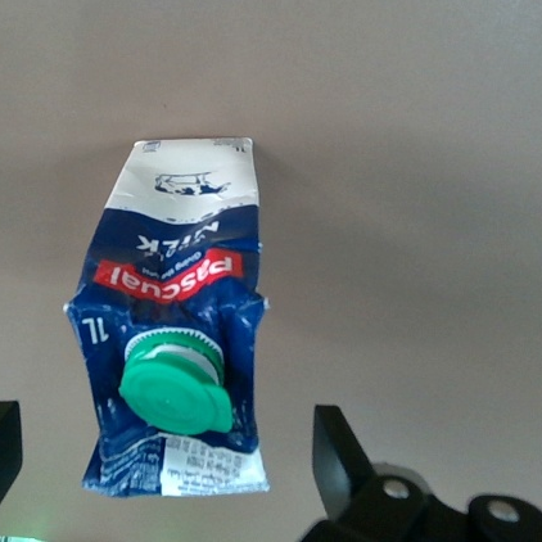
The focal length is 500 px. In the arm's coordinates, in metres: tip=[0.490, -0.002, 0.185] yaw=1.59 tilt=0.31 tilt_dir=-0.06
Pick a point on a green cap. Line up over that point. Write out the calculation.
Green cap: at (171, 388)
Where the gripper would land: (171, 416)
Gap right in the image ≈ 0.001 m
Gap up in the image ≈ 0.023 m
Image right, in the arm's axes = (cos(yaw), sin(yaw)) = (cos(1.59), sin(1.59)) = (-0.019, 1.000)
Image up, in the arm's axes = (-sin(yaw), cos(yaw)) = (-1.000, -0.019)
Move = gap right × image right + gap up × image up = 0.001 × (-0.019, 1.000) + 0.023 × (-1.000, -0.019) = (-0.023, 0.001) m
Goal = tip + move = (0.490, -0.002) + (-0.023, 0.001) = (0.467, -0.001) m
Length of the move = √((-0.023)² + 0.001²) = 0.023 m
Lined up to begin with (within 0.02 m)? 0.023 ≥ 0.02, so no
